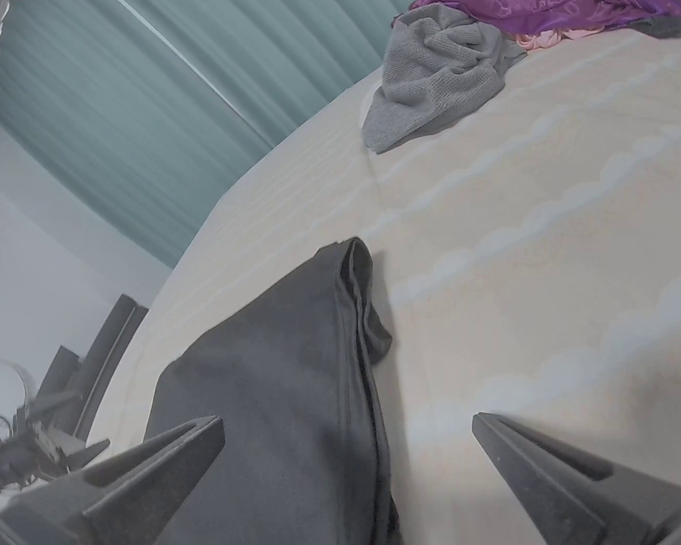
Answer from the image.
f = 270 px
The camera's distance to point (180, 57) is greater than its distance to point (274, 192) by 60.4 cm.
In the real scene, point (91, 285) and point (274, 192) are separated by 246.7 cm, point to point.
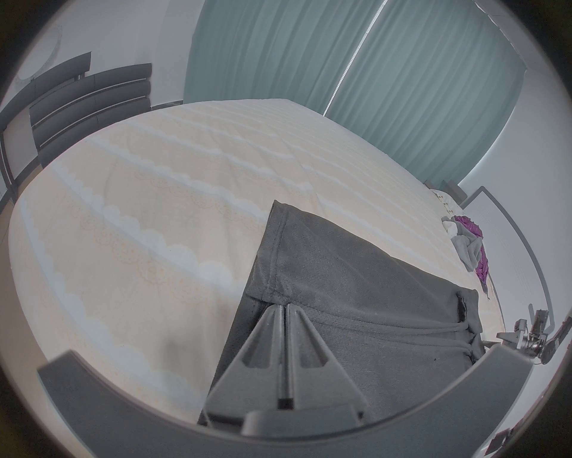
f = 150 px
The camera's distance to point (421, 245) is greater than its distance to point (152, 199) by 15.2 cm.
In the real scene, point (394, 268) and point (166, 342) are separated by 21.6 cm, point to point.
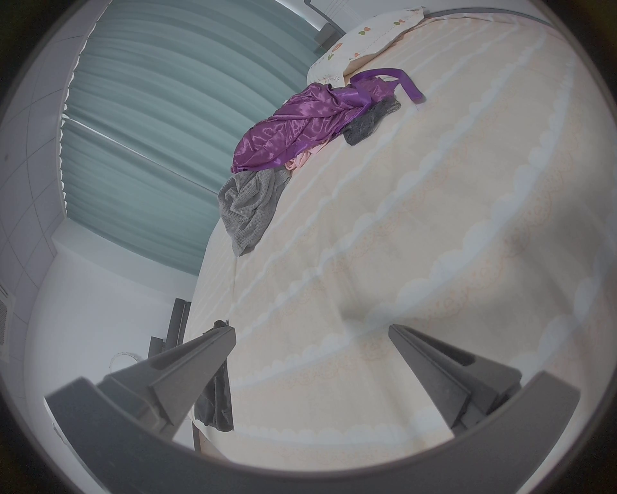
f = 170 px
The camera's distance to point (218, 148) is greater than its distance to point (238, 105) by 21.9 cm.
In the real scene, point (334, 150) and point (432, 175) are separated by 18.2 cm, point to point.
